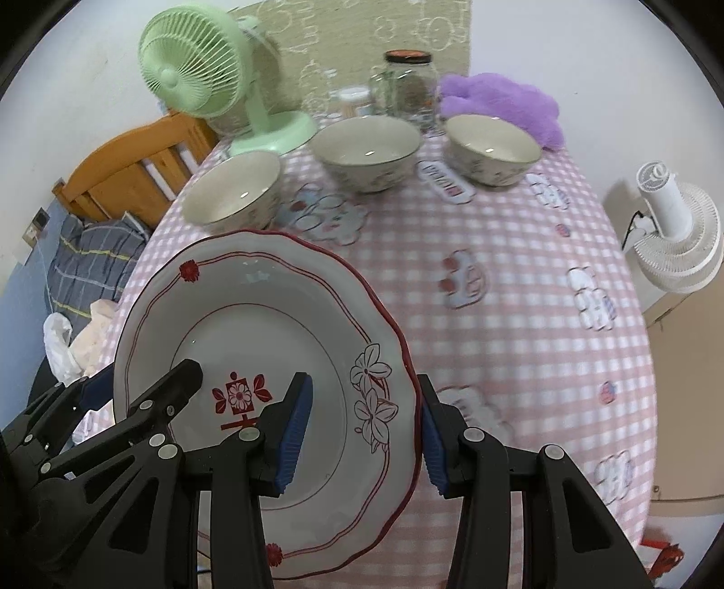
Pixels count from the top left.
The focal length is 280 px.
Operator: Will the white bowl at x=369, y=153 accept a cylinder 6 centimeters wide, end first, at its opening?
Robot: yes
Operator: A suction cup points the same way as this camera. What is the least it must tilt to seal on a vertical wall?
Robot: 60°
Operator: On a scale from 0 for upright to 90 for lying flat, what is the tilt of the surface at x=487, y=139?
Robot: 39°
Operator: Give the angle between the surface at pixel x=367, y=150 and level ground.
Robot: 48°
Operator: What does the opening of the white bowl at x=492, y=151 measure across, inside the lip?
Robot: 11 centimeters
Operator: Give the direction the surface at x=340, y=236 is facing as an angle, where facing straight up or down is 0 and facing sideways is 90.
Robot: 0°
